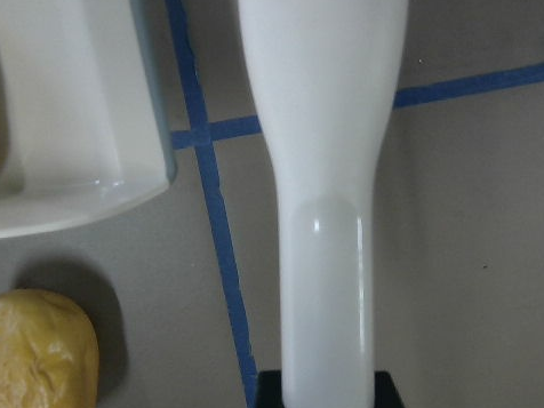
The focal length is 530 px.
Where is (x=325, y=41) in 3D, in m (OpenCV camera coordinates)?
(0.010, -0.032, 0.104)

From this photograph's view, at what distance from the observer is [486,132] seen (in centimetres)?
29.9

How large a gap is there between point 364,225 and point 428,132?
0.665ft

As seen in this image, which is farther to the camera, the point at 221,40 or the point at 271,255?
the point at 271,255

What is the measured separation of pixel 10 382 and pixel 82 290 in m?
0.062

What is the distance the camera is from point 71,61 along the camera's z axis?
26.4 centimetres

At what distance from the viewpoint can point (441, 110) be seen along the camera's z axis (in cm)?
29.4

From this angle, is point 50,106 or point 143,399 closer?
point 50,106

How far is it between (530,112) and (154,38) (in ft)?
0.696

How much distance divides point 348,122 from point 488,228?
0.237m

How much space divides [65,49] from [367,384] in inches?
8.78

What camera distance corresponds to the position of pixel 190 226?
0.977 feet

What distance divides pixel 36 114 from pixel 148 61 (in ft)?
0.203

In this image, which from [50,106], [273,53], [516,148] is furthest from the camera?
[516,148]

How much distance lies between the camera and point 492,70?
0.956 feet

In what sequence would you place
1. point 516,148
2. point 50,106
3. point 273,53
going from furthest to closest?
point 516,148, point 50,106, point 273,53

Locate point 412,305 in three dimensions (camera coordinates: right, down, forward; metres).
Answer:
(0.086, 0.062, 0.320)

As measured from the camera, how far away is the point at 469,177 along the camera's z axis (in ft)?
0.999

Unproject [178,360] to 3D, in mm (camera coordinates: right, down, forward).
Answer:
(-55, 93, 316)

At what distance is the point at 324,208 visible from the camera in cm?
10.9

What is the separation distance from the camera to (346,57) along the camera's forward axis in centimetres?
10.5

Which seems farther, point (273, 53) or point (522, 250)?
point (522, 250)

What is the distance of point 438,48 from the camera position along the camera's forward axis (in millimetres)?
286
